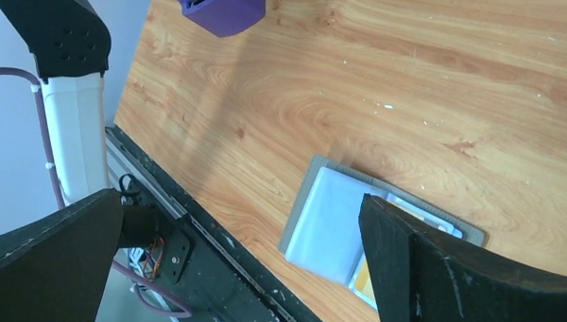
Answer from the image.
measured depth of pixel (47, 180) (cm): 77.2
pixel (360, 140) depth estimate (cm): 39.1
closer: pixel (30, 254) or pixel (192, 169): pixel (30, 254)
camera depth of pixel (257, 22) (cm): 50.5
pixel (360, 140) → pixel (30, 254) length (cm): 33.3
3D dist pixel (420, 141) to pixel (192, 169) (cm): 32.5
farther item, pixel (420, 141) vs pixel (230, 159): pixel (230, 159)
direct distance pixel (230, 159)–pixel (47, 180) (cm): 47.9
